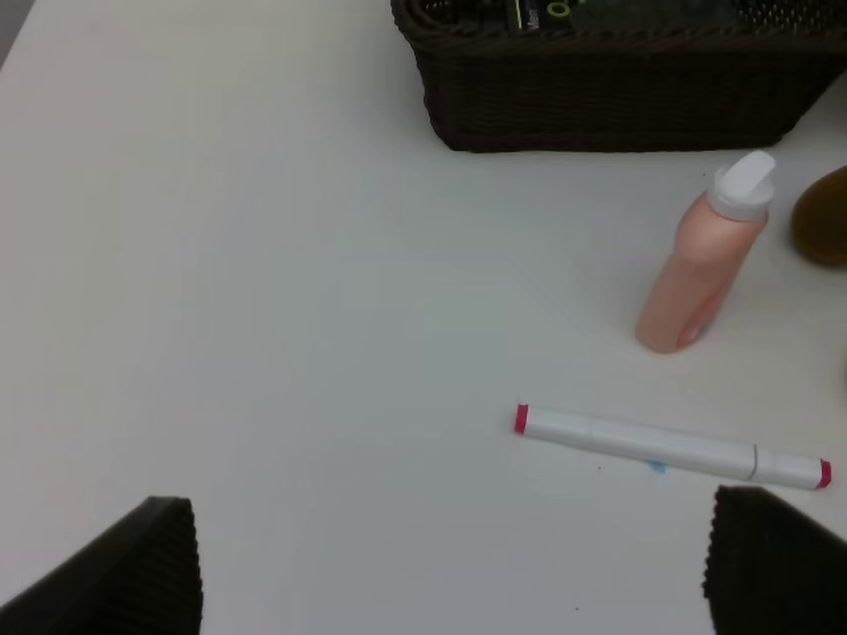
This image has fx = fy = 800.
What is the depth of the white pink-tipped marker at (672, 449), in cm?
42.2
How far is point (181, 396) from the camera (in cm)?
43.7
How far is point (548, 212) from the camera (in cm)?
53.2
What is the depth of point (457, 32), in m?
0.47
